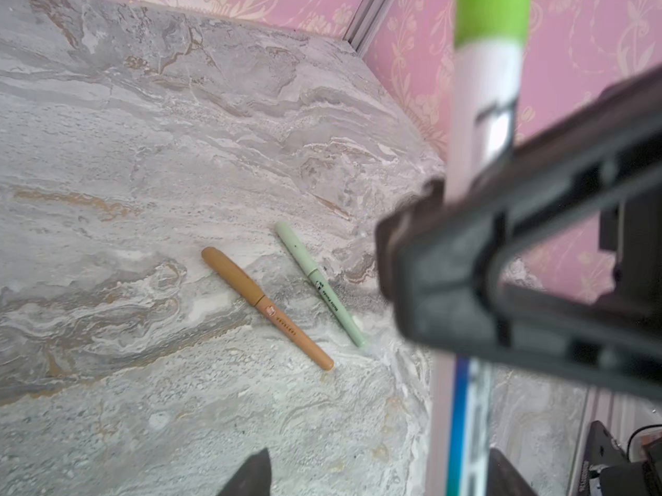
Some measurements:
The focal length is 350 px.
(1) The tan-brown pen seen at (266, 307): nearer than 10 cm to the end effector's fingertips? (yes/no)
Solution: No
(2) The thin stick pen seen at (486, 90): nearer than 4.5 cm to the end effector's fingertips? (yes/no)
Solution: No
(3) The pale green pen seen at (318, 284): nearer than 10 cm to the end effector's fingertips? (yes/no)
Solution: No
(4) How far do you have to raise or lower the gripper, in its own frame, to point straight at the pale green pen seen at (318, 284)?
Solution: 7.5 cm down
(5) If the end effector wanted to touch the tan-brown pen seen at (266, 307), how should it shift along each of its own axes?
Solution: 9.0 cm left, 6.9 cm down, 18.2 cm forward
